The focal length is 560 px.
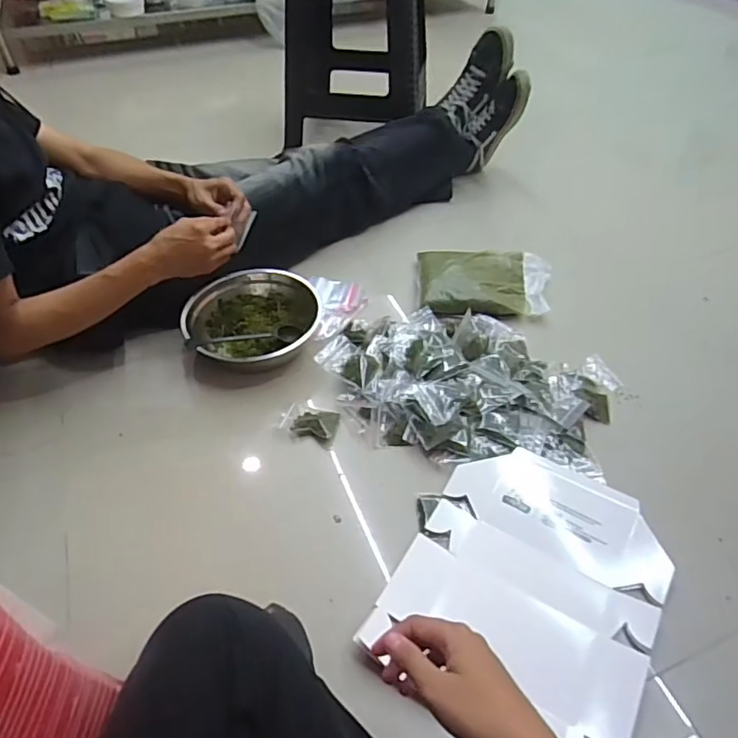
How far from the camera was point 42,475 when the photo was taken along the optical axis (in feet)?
2.691

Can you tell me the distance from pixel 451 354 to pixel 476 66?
76.5 cm

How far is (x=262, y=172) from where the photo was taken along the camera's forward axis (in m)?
1.075

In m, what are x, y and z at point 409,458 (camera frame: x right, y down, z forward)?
(0.060, 0.132, 0.824)

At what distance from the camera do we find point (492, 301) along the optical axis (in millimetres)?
1008

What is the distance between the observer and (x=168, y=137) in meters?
1.850

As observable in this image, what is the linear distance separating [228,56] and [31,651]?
8.006 ft

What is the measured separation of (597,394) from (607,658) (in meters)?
0.392

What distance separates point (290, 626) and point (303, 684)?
0.417 feet

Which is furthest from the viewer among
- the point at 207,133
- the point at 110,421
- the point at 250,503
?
the point at 207,133

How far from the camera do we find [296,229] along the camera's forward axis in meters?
1.135

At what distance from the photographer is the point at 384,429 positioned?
0.839 m

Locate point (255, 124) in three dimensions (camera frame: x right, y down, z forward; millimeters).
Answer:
(-375, -811, 1861)

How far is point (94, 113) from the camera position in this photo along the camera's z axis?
76.27 inches

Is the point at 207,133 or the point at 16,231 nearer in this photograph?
the point at 16,231

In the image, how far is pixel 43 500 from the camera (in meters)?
0.781

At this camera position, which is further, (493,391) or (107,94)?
(107,94)

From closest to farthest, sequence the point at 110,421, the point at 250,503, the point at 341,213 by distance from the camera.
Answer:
1. the point at 250,503
2. the point at 110,421
3. the point at 341,213

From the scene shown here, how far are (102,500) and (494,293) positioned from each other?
0.727 m

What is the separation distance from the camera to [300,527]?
758mm

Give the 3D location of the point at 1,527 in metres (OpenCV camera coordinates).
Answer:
(-0.480, 0.207, 0.732)

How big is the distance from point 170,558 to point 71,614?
124 mm

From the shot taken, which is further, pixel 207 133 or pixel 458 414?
pixel 207 133
